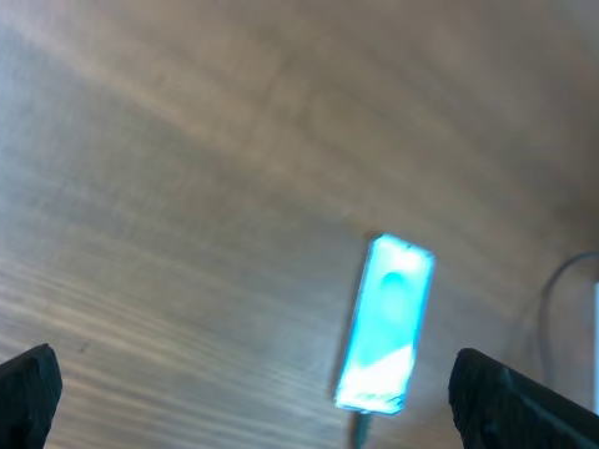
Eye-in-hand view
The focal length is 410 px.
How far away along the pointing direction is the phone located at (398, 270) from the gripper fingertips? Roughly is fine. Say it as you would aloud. twenty-three centimetres
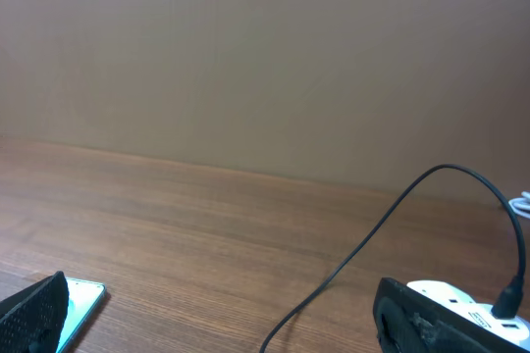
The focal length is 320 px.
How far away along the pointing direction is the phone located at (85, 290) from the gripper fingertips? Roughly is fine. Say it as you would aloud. eighteen centimetres
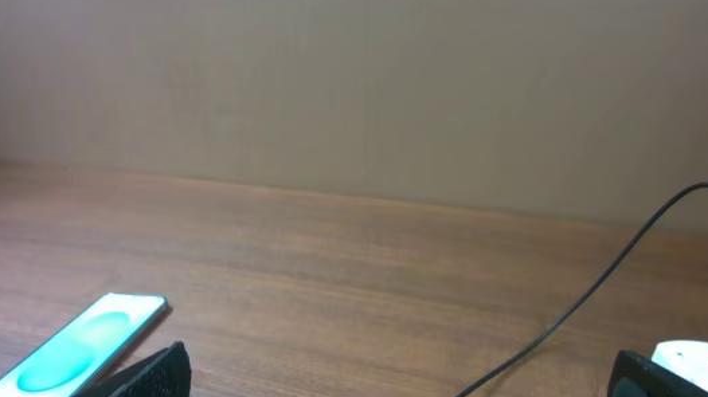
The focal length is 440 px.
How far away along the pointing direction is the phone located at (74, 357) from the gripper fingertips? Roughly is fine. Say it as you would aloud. nineteen centimetres
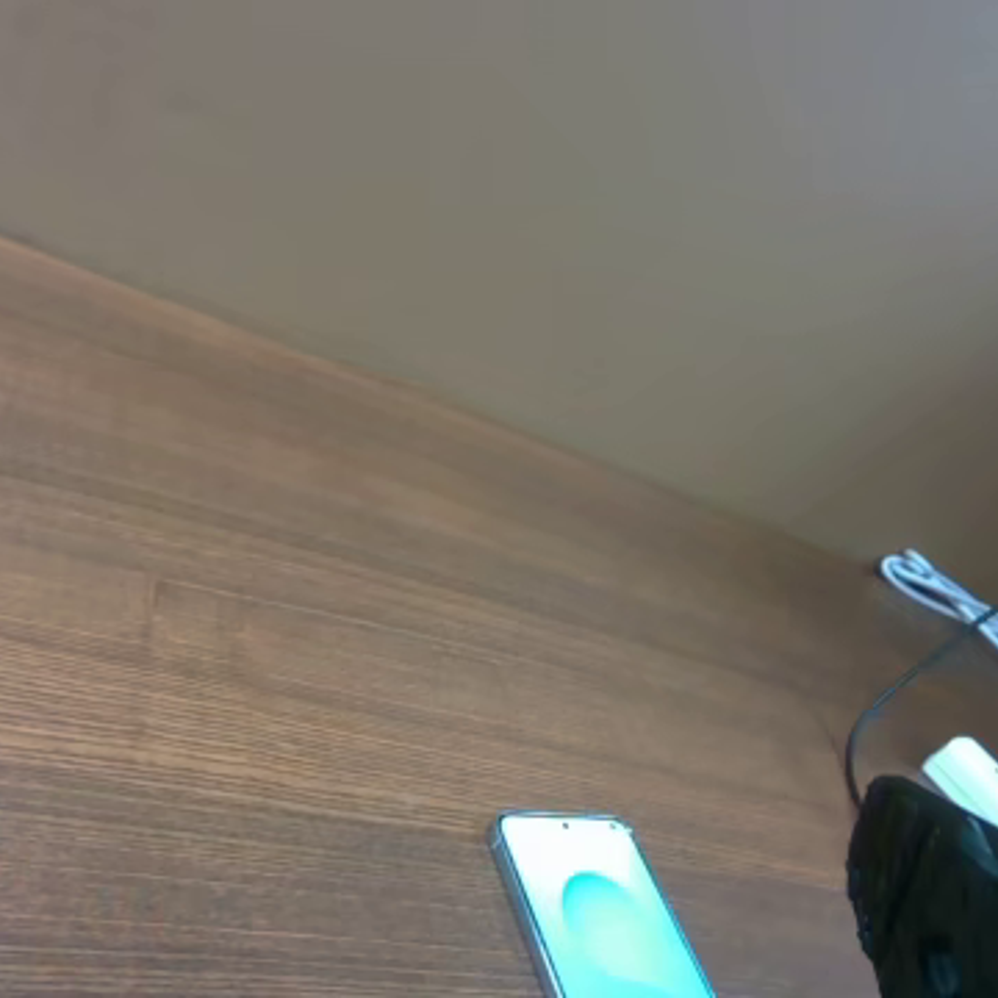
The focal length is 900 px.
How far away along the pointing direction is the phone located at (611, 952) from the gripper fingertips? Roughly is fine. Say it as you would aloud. fifteen centimetres
